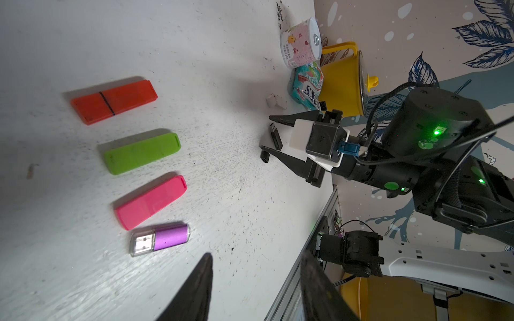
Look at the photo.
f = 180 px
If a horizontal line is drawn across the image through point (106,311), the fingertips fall above it.
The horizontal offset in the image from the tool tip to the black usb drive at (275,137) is 3.6 centimetres right.
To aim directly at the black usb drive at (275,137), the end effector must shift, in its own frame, down.
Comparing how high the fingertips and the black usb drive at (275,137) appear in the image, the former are lower.
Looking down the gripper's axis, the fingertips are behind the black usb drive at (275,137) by 24.6 centimetres.
